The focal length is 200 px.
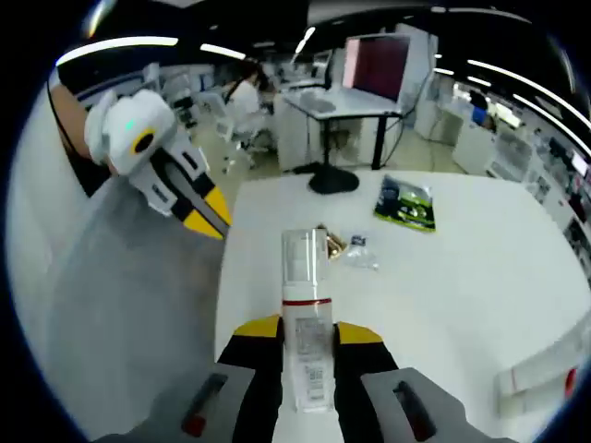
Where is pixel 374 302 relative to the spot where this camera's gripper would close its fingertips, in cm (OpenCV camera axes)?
(7.8, 4.0, 11.5)

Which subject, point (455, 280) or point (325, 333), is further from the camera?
point (455, 280)

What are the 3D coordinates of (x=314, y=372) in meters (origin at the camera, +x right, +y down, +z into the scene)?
(0.003, 0.077, 0.087)

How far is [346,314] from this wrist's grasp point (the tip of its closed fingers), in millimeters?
125

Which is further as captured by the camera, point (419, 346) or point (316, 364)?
point (419, 346)

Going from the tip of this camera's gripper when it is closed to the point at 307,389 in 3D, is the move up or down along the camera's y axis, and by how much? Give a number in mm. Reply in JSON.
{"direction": "down", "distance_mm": 32}

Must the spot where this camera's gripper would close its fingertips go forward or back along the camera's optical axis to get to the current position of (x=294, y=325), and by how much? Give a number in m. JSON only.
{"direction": "back", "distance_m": 0.031}

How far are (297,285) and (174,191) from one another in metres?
0.18

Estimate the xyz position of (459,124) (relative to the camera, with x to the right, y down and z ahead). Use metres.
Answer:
(1.973, -1.406, 1.683)

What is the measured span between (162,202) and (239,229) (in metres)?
0.25

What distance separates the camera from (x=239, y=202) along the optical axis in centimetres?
51.8

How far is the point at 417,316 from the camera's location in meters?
0.21

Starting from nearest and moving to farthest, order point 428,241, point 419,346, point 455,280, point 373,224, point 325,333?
point 325,333
point 419,346
point 455,280
point 428,241
point 373,224

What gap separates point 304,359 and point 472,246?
37.5cm

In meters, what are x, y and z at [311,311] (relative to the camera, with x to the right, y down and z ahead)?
(0.002, 0.042, 0.098)

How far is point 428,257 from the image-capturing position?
284 mm

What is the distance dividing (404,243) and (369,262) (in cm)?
8.2

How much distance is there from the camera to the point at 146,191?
13.5 cm

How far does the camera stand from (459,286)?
0.744 feet

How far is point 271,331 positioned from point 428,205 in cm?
44.2

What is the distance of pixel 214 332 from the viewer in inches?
9.05

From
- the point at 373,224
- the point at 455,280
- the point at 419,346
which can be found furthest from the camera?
the point at 373,224

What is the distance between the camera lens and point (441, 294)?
225 millimetres

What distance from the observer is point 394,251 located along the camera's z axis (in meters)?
0.31

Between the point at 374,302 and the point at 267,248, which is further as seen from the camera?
the point at 267,248

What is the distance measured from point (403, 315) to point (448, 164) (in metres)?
2.57

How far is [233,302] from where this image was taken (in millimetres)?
269
